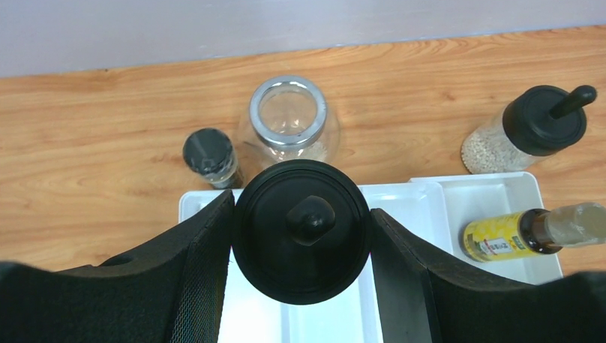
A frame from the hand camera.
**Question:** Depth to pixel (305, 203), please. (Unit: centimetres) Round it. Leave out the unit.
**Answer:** 13

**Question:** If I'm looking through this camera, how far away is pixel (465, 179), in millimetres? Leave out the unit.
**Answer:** 331

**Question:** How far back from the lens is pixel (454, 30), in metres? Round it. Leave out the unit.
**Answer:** 0.42

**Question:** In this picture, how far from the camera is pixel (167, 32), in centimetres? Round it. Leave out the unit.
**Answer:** 37

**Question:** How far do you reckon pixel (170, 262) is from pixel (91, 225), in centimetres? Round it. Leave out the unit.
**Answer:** 35

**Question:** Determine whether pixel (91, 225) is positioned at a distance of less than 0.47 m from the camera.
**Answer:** Yes.

